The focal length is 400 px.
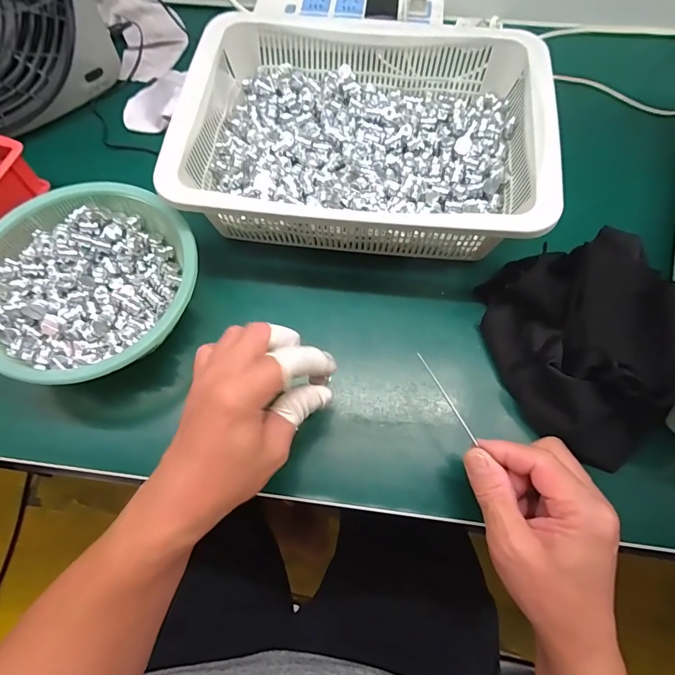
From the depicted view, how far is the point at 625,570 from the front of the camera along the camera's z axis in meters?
1.073

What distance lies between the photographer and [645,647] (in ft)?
3.374

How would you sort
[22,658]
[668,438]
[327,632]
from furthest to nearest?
[327,632], [668,438], [22,658]

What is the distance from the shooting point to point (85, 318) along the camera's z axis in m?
0.346

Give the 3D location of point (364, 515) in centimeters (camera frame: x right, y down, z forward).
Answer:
(3.8, 25.7, 57.0)

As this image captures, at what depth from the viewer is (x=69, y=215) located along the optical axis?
14.71 inches

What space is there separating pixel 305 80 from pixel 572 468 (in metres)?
0.430

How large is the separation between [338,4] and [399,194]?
13.56 inches

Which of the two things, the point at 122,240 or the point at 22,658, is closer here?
the point at 22,658

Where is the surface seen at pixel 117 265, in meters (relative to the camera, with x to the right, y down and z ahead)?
(-0.209, -0.067, 0.381)

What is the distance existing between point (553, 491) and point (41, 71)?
64.7 centimetres

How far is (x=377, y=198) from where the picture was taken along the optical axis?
0.373 meters

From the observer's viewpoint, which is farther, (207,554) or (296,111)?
(207,554)

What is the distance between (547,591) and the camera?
234mm

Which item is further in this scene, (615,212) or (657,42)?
(657,42)

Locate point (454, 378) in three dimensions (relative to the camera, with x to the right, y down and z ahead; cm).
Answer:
(10.3, 3.8, 36.1)

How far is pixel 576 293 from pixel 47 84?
0.607 m

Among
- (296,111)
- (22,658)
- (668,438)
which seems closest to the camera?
(22,658)

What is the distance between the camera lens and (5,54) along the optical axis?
42.8 cm

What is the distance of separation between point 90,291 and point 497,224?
1.162 ft

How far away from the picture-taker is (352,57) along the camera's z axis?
18.68 inches

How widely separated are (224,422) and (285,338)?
3.05 inches

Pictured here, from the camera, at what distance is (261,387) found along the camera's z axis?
0.791ft
